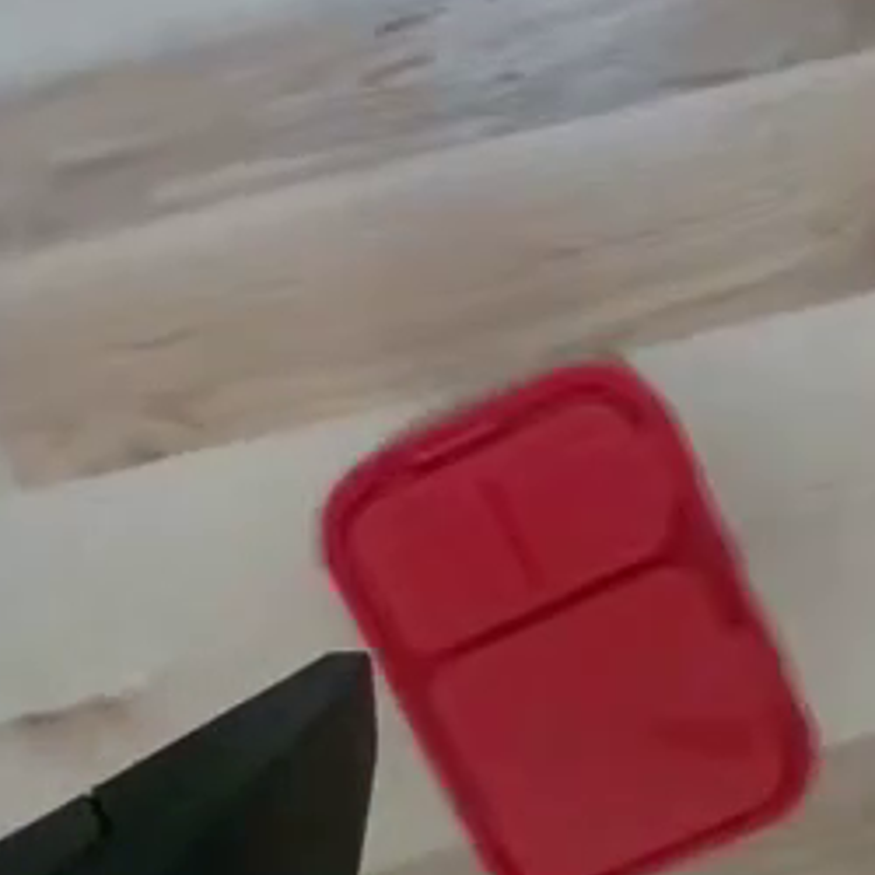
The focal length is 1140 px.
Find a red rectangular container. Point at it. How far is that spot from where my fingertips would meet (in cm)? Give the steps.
Where the fingertips would meet: pixel (693, 702), depth ~ 11.0 cm
Red rectangular container: pixel (572, 631), depth ~ 14.4 cm
Forward = object depth - fingertip depth = 14.4 - 11.0 = 3.4 cm
Right of the fingertips ~ -1.2 cm
Down from the fingertips ~ -0.3 cm
Total distance = sqrt(forward**2 + right**2 + down**2) = sqrt(3.4**2 + (-1.2)**2 + (-0.3)**2) = 3.6 cm
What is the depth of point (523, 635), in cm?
14.4
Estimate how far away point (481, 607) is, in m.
0.143
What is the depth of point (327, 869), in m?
0.090
